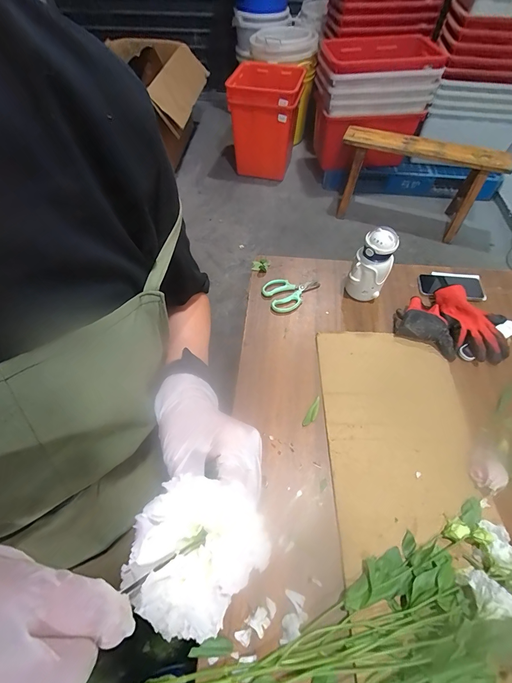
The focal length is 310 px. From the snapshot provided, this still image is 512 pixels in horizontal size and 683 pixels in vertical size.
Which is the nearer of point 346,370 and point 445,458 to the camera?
point 445,458

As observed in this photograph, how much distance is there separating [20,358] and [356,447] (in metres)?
0.554

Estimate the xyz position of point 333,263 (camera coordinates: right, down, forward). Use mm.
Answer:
(213, -216, 847)

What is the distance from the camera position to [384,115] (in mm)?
1735

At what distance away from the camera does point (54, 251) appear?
0.654 feet

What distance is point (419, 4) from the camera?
145.3 cm

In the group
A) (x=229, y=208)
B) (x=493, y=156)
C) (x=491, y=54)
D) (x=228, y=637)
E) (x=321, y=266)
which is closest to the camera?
(x=228, y=637)

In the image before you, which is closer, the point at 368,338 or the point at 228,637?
the point at 228,637

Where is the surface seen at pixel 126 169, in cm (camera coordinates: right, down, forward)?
(-9.0, -11.9, 21.2)

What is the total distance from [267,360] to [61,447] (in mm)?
499

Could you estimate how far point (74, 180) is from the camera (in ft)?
0.642

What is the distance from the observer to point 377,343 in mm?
709

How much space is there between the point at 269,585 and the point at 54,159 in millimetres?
588

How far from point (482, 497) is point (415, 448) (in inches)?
4.73

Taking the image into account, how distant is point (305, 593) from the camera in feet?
1.554

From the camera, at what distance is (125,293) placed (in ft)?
0.834

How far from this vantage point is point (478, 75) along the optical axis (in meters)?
1.335

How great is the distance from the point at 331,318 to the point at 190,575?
2.160 ft

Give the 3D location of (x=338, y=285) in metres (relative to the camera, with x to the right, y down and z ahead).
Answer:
(0.219, -0.149, 0.809)

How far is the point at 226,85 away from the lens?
5.813 ft

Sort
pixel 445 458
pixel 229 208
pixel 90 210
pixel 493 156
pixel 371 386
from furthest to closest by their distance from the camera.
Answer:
pixel 229 208 > pixel 493 156 > pixel 371 386 > pixel 445 458 > pixel 90 210

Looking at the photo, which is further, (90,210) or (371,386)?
(371,386)

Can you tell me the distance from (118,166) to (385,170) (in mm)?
2218
